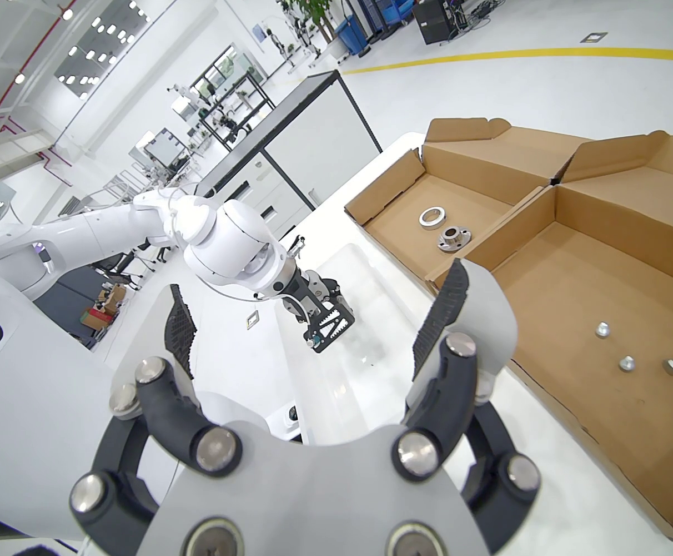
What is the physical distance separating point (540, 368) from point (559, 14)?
3.121 metres

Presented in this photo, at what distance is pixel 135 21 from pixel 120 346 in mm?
5198

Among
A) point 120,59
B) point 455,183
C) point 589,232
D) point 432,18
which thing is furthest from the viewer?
point 120,59

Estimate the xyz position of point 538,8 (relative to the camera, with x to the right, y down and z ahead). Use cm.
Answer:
(180.6, -237.1, 213.0)

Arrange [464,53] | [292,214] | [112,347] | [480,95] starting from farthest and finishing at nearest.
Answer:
1. [112,347]
2. [464,53]
3. [480,95]
4. [292,214]

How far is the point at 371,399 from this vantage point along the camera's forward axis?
0.405 m

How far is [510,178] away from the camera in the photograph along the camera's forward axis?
0.432 meters

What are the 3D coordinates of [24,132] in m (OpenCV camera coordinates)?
(-5.619, -2.619, 3.982)

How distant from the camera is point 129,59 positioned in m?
4.007

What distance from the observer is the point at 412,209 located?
23.33 inches

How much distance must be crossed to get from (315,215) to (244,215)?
1.728ft

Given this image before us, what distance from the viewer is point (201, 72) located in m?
4.438

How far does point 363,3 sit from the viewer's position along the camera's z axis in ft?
13.033

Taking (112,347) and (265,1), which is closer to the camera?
(112,347)

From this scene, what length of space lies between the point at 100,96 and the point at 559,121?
21.254 ft

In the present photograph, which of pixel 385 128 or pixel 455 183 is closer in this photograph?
pixel 455 183

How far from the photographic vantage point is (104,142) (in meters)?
4.489

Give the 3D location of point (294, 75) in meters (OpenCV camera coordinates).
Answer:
(-0.793, -3.684, 4.639)

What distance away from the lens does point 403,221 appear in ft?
1.920

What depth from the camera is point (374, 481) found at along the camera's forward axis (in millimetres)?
55

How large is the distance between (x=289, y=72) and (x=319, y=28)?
837mm

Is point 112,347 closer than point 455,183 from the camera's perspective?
No

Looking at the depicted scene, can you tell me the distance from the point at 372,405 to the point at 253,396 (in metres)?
1.281
